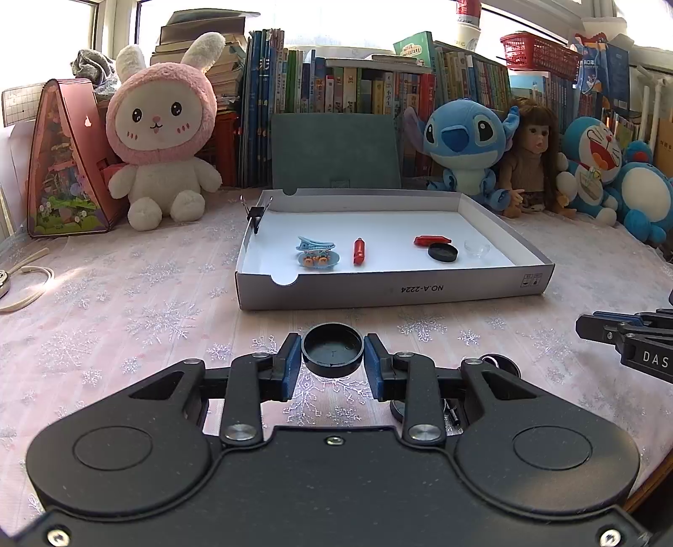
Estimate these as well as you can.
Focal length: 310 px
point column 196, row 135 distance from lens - 0.38 meters
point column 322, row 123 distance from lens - 0.50 meters
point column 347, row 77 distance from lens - 0.51 meters
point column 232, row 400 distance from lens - 0.07 meters
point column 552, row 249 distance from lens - 0.38 meters
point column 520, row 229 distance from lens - 0.43 meters
